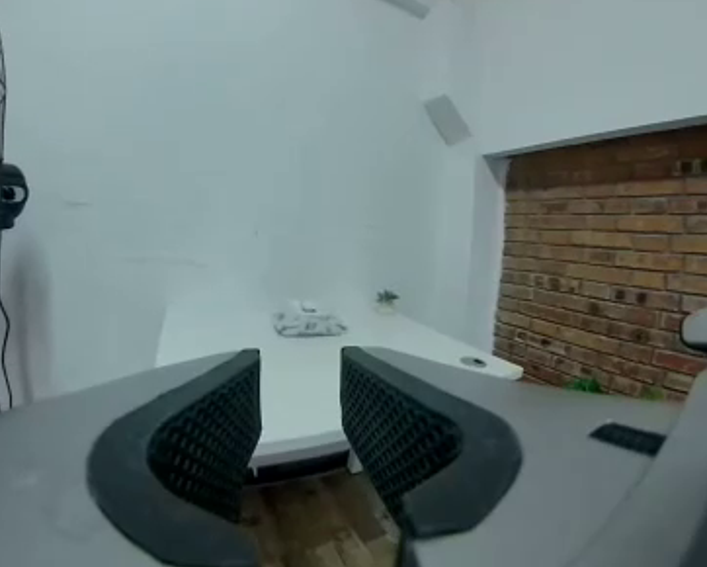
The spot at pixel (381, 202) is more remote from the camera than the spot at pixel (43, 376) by 484 mm.
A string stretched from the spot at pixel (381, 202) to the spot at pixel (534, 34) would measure 909 mm.
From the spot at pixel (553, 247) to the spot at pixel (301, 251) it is 945 mm.
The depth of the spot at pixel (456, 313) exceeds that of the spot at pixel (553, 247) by 178 mm.
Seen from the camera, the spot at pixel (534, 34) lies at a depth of 822 mm.
